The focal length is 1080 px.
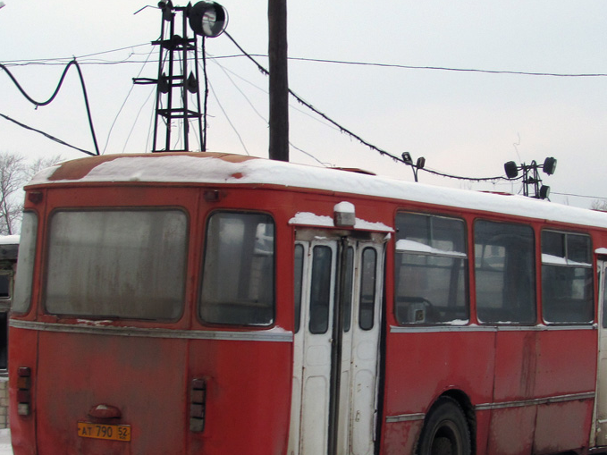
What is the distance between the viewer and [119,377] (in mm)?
7851

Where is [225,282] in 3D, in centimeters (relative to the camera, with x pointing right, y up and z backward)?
(-55, -39, -769)

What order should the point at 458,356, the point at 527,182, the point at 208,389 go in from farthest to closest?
the point at 527,182
the point at 458,356
the point at 208,389

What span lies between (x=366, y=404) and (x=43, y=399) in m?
2.46

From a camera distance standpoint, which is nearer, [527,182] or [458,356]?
[458,356]

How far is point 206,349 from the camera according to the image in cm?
759

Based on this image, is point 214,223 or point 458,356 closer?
point 214,223

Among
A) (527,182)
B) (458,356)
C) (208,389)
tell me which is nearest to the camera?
(208,389)

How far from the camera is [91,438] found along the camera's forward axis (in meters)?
7.96

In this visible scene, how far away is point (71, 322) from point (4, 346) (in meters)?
7.46

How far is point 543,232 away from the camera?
11.0 meters

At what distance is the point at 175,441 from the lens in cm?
762

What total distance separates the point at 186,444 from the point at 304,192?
78.4 inches

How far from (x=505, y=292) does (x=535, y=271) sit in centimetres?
61

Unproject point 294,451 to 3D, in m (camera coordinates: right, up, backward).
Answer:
(-0.06, -1.61, -7.80)

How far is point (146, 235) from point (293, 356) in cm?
137

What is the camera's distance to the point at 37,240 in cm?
839

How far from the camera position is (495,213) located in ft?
33.7

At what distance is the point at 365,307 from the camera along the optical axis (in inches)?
337

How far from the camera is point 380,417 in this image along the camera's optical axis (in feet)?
28.4

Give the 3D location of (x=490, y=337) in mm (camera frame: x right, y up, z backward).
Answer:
(1755, -1034, -10107)

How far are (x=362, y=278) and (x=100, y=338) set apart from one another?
2.08 metres

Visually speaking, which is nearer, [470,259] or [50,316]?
[50,316]
